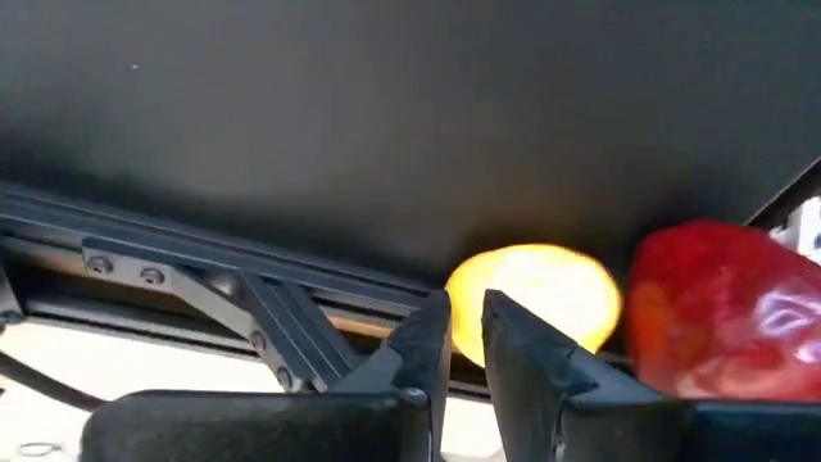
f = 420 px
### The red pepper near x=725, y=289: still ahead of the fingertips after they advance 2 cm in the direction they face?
yes

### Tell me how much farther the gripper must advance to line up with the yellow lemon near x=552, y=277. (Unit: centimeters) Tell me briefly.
About 5.7 cm.

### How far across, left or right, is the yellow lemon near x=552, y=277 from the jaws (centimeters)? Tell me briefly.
That's 4.6 cm to the right.

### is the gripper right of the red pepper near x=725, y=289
no

